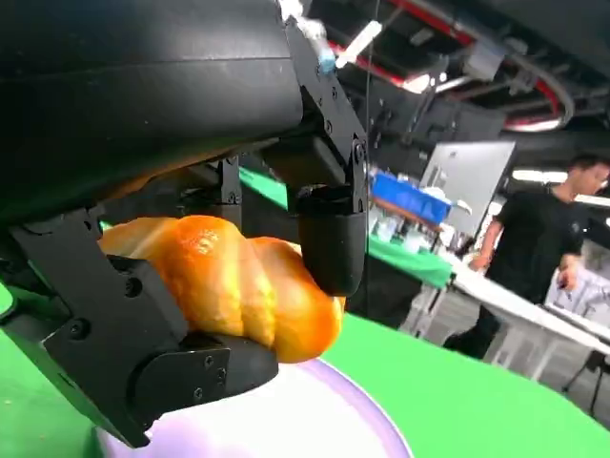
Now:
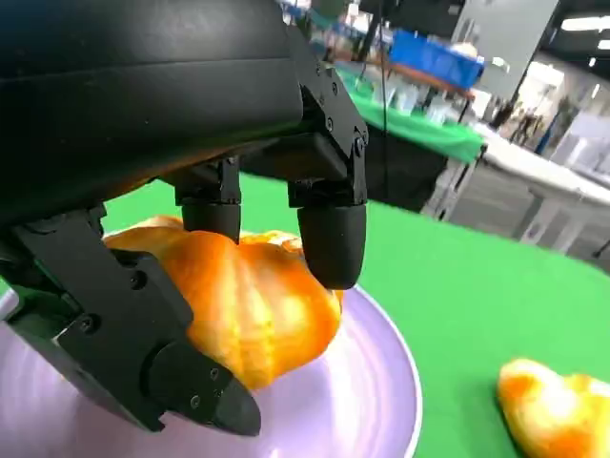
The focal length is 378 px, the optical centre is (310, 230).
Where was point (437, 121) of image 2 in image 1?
[412, 249]
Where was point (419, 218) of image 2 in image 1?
[398, 332]
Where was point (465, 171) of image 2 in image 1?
[437, 295]
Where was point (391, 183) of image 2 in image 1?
[370, 302]
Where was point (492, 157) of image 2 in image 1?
[460, 285]
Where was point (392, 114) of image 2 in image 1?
[374, 240]
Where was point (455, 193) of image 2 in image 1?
[428, 315]
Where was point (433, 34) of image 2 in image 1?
[405, 173]
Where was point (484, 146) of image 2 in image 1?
[454, 274]
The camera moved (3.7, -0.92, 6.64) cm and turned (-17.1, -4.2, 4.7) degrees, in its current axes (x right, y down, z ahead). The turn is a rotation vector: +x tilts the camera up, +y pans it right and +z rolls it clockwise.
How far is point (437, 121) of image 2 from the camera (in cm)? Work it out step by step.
Match in image 1: (412, 249)
Lens distortion: small
Without the rotation = (412, 249) rotated by (17.1, 4.2, -4.7) degrees = (443, 123)
Shift in x = 443 - 437 = 6 px, too small to triangulate
Depth: about 95.0 cm
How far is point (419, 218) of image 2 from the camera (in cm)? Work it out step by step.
Match in image 1: (398, 332)
Lens distortion: small
Without the rotation = (398, 332) rotated by (17.1, 4.2, -4.7) degrees = (428, 209)
Shift in x = 428 - 419 = 9 px, too small to triangulate
Depth: about 51.9 cm
